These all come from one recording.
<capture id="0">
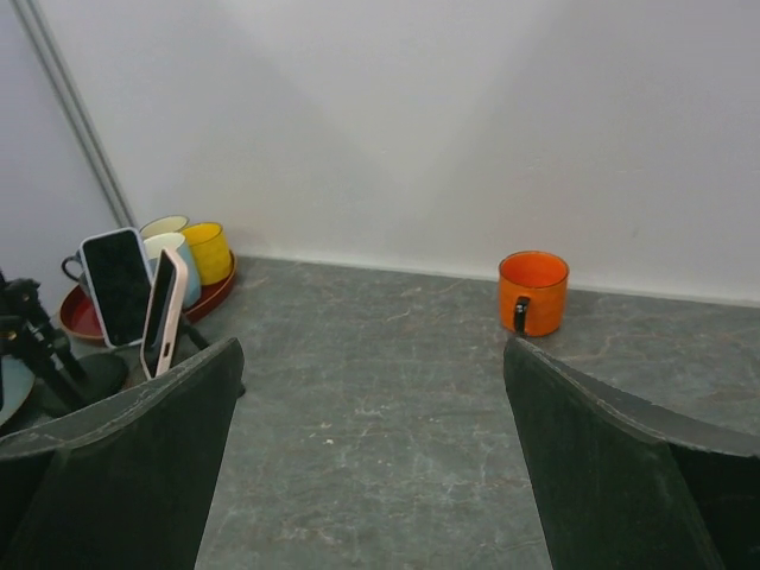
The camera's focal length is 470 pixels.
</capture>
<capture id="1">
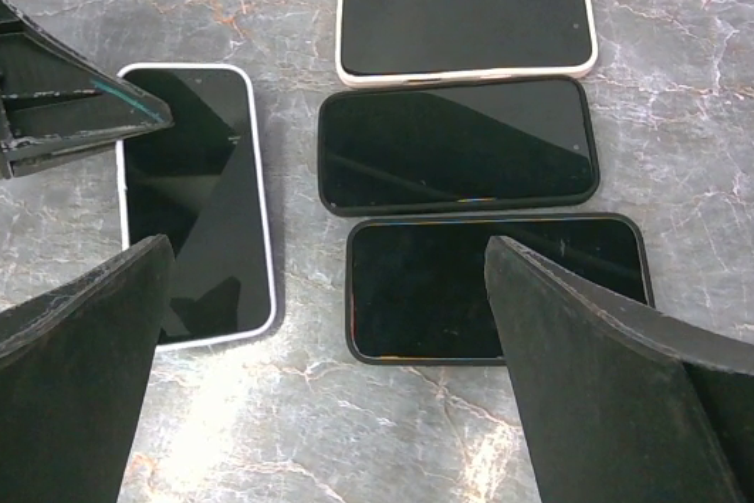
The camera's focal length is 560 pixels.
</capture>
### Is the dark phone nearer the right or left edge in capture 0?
left

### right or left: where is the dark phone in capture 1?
right

